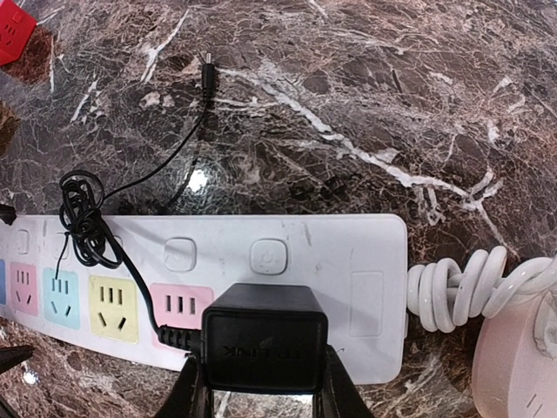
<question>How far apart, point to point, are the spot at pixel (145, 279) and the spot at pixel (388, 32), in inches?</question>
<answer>Somewhere around 8.1 inches.</answer>
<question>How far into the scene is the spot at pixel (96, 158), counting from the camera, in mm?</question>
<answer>Approximately 186 millimeters.</answer>
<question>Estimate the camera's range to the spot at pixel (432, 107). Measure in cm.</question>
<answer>15.2 centimeters, roughly.</answer>
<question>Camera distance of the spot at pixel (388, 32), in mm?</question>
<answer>Approximately 162 millimeters.</answer>
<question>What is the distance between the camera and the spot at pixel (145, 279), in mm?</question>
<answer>It's roughly 134 millimeters from the lens.</answer>
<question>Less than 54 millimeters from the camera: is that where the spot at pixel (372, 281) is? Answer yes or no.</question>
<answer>no</answer>
